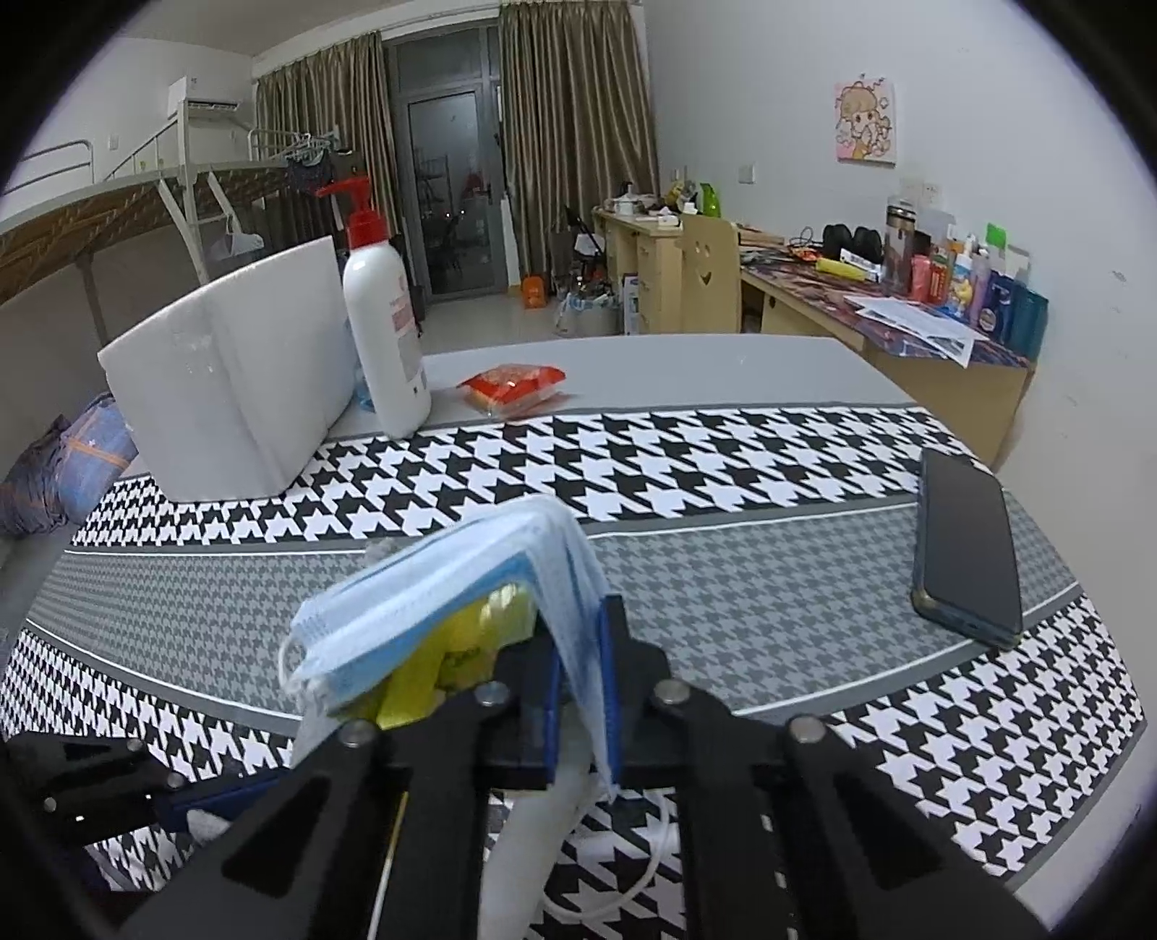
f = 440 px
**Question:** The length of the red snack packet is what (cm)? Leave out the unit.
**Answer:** 8

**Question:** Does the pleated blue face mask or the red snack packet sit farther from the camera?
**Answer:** red snack packet

